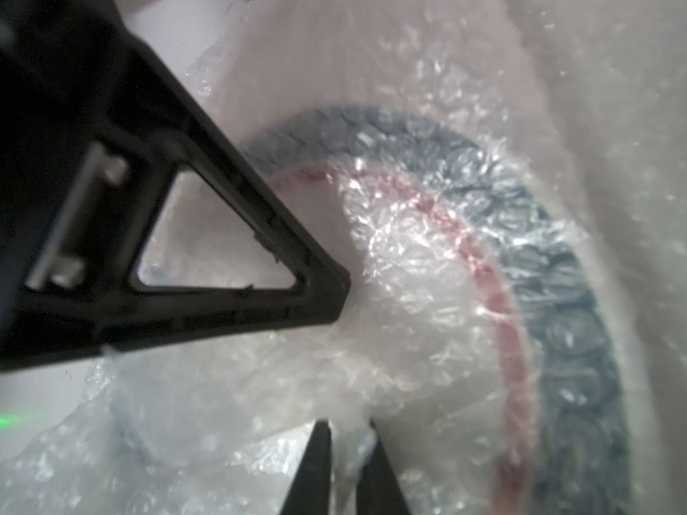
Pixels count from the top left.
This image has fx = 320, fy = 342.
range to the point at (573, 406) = 3.2 inches.
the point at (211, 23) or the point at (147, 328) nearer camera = The point at (147, 328).
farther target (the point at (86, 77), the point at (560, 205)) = The point at (560, 205).
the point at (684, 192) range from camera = 3.0 inches.
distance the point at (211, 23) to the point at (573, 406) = 10.1 inches.
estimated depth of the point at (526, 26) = 3.8 inches.
